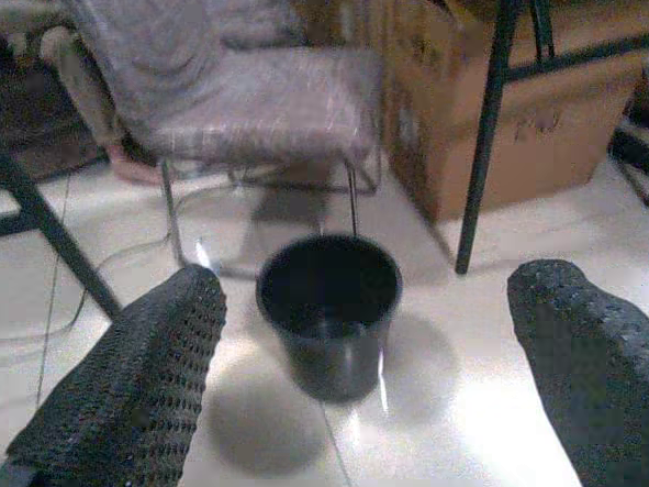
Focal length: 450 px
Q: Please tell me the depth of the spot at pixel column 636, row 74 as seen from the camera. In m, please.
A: 0.926 meters.
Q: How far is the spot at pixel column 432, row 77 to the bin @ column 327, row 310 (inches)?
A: 20.7 inches.
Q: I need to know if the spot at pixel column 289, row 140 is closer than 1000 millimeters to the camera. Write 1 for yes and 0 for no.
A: 1
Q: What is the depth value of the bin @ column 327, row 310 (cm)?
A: 89.2 centimeters.
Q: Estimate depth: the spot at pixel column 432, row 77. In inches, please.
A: 36.4 inches.
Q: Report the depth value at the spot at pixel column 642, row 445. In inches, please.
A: 2.4 inches.
